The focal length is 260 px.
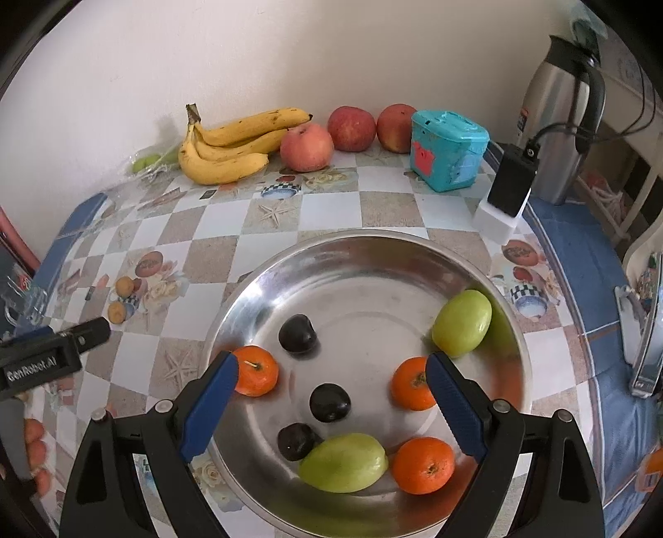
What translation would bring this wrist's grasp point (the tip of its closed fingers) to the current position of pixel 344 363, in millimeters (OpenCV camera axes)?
(9, 23, 54)

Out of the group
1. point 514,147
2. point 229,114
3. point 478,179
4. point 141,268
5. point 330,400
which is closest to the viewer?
point 330,400

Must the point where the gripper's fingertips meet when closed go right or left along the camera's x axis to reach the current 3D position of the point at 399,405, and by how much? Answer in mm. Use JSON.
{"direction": "right", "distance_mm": 48}

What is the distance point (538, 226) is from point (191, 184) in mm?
519

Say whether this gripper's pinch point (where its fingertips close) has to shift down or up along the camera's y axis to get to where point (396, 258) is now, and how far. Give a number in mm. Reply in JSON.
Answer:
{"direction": "up", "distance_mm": 59}

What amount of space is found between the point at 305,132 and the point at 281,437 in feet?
1.074

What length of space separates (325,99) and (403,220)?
0.904 feet

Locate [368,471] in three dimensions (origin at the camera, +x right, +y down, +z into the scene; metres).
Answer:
(0.021, 0.105, 0.113)

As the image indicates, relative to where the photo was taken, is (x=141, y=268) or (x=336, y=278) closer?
(x=336, y=278)

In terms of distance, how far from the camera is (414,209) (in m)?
0.264

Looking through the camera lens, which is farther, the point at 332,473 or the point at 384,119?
the point at 384,119

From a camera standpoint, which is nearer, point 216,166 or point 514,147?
point 514,147

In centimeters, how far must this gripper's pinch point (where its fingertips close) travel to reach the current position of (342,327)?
7.0

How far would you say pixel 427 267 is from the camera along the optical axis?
0.200 m

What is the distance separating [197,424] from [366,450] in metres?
0.097

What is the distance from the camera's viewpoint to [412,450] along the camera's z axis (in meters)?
0.121

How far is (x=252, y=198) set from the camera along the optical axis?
299 mm

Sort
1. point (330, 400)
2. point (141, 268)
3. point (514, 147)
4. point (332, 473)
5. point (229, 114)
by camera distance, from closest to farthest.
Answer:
point (332, 473) → point (330, 400) → point (514, 147) → point (141, 268) → point (229, 114)

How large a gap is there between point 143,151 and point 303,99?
0.371m

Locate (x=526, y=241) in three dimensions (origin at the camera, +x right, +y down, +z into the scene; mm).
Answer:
(229, -51, 230)

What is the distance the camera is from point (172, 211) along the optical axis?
31.2 cm

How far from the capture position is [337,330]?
0.197m

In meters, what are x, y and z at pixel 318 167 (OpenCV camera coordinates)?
(-0.016, -0.154, 0.310)

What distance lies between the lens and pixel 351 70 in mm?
302

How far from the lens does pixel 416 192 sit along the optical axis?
28.1 cm

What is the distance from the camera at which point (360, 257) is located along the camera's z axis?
0.697 feet

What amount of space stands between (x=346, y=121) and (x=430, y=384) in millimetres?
343
